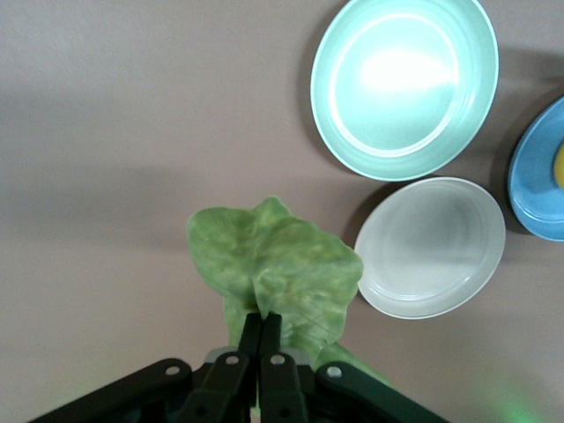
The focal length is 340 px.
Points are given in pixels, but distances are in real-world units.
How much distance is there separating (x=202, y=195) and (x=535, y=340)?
550mm

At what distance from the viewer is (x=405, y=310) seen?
458mm

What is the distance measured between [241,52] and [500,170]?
1.098 ft

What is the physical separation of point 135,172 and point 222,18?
0.597 ft

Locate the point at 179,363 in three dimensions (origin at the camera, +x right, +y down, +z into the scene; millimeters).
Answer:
(-35, 50, 114)

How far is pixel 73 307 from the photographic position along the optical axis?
42.6cm

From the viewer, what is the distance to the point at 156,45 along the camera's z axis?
0.330m

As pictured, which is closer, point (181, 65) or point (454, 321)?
point (181, 65)

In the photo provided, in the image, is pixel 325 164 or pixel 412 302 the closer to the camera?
pixel 325 164

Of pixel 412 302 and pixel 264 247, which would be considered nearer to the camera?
pixel 264 247

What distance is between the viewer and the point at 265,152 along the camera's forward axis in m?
0.380

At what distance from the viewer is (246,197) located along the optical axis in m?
0.397

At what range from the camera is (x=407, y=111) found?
14.63 inches

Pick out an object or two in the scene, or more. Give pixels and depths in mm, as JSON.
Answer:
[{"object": "lettuce", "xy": [278, 264], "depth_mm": 147}]

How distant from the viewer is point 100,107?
0.346 meters

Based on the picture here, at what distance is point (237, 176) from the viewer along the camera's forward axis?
0.387 metres

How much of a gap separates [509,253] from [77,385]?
62.4cm

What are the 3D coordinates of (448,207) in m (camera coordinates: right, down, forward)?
(0.200, -0.010, 0.417)
